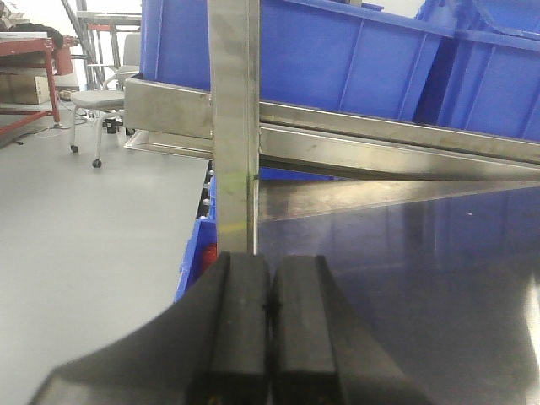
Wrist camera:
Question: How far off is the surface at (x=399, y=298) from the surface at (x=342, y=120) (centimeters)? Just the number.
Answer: 34.2

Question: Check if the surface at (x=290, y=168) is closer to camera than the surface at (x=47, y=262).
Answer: Yes.

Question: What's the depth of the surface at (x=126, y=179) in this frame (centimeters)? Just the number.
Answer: 265.1

